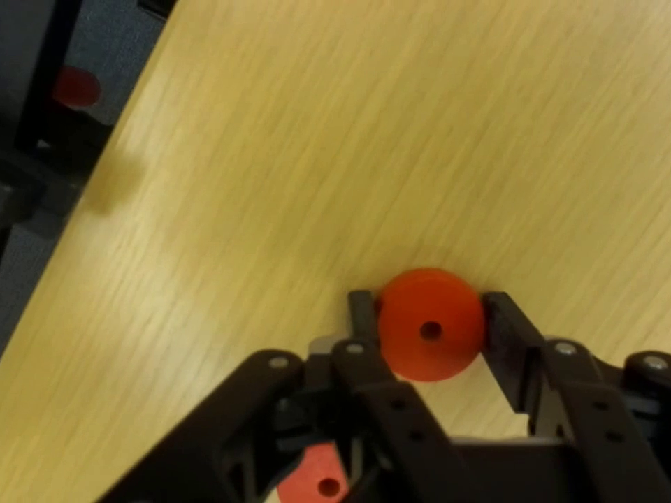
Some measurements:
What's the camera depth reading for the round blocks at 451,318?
The camera is 16.0 cm from the round blocks at 451,318.
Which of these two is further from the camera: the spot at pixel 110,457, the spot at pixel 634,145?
The spot at pixel 110,457 is further.
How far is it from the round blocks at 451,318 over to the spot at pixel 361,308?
Roughly 3.0 cm in a straight line.
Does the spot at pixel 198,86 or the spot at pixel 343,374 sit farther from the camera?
The spot at pixel 198,86 is further.
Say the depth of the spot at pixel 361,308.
That's 15.2 cm.
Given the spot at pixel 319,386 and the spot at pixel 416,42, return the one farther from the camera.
The spot at pixel 416,42 lies farther out.
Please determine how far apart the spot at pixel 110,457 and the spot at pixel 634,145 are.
It's about 20.6 cm.
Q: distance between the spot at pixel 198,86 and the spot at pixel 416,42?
I get 6.6 cm.
